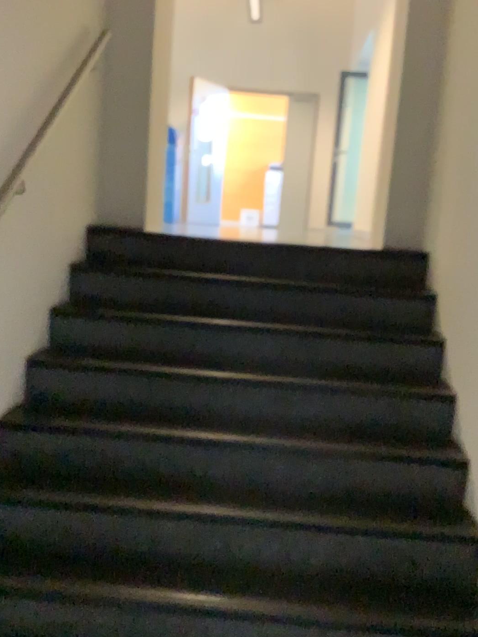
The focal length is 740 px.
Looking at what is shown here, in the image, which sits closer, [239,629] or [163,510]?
[239,629]

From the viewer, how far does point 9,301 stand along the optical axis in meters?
2.59

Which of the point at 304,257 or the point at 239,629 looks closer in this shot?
the point at 239,629

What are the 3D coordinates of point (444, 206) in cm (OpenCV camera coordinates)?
(90, -49, 322)

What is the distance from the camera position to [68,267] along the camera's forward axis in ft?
10.9

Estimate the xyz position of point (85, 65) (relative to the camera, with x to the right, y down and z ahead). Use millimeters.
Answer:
(-693, -1138, 3386)

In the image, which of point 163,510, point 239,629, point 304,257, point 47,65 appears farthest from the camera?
point 304,257

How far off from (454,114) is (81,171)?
168 cm

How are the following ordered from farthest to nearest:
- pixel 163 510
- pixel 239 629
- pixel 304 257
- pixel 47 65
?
pixel 304 257 > pixel 47 65 > pixel 163 510 > pixel 239 629

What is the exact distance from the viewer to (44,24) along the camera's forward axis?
2.76 m

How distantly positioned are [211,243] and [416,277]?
3.30ft

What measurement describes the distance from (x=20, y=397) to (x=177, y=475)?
2.28 feet

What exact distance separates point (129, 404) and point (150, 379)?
0.15m

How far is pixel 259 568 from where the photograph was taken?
7.56ft

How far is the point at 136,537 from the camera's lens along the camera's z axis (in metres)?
2.35

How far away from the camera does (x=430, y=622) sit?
2091 mm

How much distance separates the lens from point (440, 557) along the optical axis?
7.55 feet

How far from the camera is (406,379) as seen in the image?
298 centimetres

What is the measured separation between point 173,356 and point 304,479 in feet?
2.65

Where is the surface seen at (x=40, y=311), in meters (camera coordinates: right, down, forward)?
(-0.80, -0.03, 2.98)

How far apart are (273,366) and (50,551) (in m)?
1.16

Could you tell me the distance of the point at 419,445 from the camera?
2.69m
